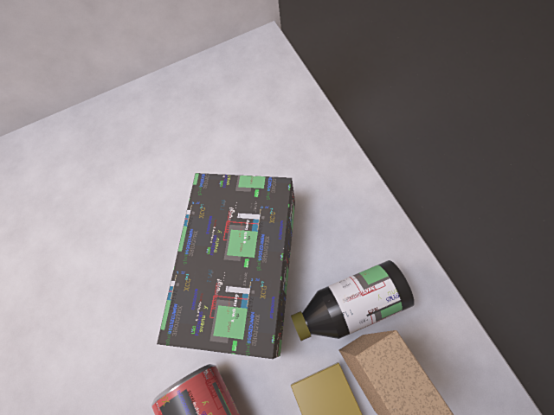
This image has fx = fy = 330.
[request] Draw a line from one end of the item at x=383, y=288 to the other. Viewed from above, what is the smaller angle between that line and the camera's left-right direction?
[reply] ~22°
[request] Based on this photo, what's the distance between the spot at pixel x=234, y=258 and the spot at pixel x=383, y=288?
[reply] ~166 mm
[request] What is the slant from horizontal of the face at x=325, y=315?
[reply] ~30°
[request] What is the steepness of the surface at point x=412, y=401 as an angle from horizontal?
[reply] ~0°
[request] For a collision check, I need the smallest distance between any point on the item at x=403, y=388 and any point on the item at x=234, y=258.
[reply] ~68 mm
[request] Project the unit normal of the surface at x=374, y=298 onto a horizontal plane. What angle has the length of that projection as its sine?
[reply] ~12°
